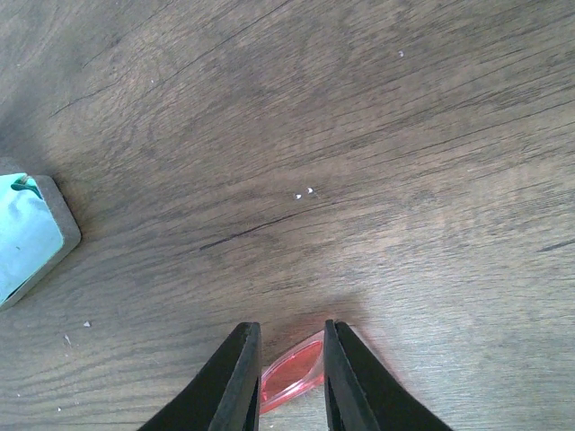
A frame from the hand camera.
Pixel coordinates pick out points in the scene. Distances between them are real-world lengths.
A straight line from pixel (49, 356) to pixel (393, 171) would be 364 millimeters long.
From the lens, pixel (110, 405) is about 309 millimeters away.
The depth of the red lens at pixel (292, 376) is 222 millimeters.
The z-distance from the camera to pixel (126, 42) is 239 millimeters.
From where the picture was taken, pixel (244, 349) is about 76 millimeters away.
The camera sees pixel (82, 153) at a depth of 275 millimeters.
